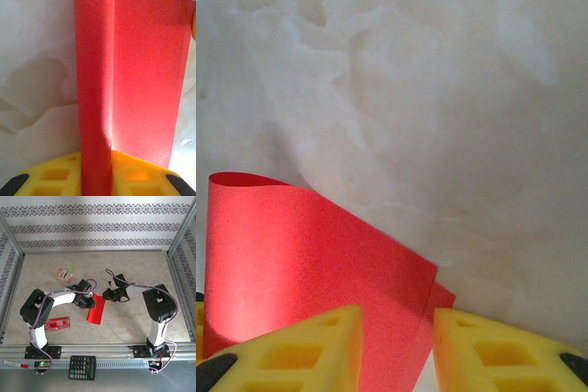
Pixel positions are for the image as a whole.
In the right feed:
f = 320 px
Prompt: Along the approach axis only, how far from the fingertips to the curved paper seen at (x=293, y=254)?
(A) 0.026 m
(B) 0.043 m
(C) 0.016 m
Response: (A)

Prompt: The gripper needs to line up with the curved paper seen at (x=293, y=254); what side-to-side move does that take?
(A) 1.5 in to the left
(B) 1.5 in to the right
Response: (A)

